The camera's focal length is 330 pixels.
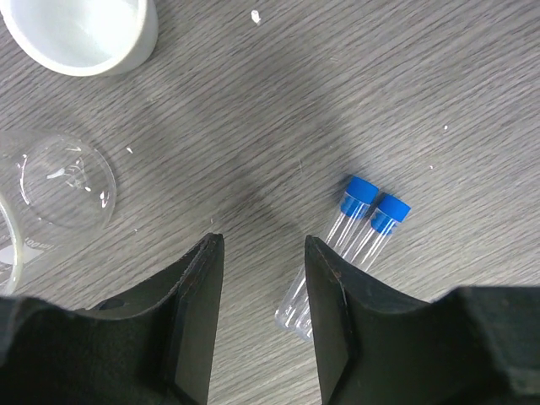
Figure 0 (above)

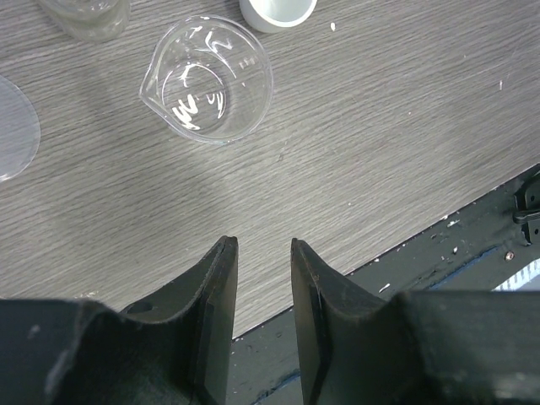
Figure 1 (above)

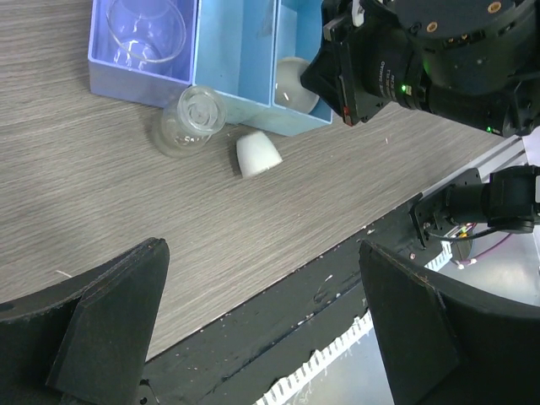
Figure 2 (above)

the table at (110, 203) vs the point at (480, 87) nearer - The point at (480, 87).
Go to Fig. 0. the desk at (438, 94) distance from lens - 14.5 cm.
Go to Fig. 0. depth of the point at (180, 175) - 15.5 cm.
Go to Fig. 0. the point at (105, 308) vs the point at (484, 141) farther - The point at (484, 141).
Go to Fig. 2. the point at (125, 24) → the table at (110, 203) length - 16.7 cm.
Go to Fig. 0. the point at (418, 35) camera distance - 13.9 cm.
